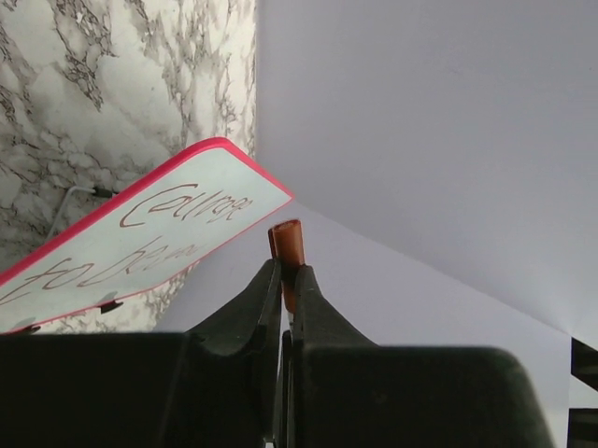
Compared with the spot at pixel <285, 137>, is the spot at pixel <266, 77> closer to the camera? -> Yes
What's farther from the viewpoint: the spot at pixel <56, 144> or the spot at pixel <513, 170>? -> spot at pixel <513, 170>
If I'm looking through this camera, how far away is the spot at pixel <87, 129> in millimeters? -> 371
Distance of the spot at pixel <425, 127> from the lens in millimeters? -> 631
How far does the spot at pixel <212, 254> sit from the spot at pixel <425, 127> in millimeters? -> 586
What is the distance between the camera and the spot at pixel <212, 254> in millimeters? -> 932
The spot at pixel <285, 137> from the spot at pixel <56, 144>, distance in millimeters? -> 532
